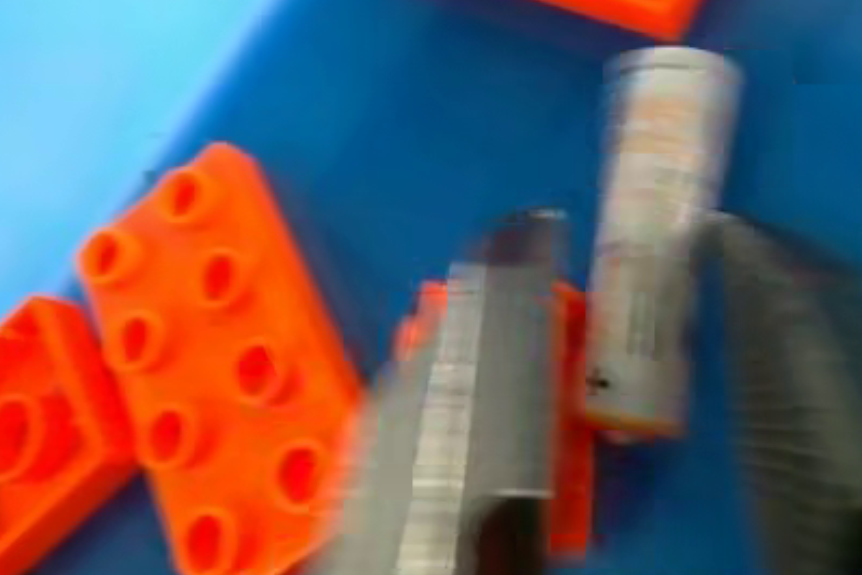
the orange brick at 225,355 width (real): 3.1 cm.
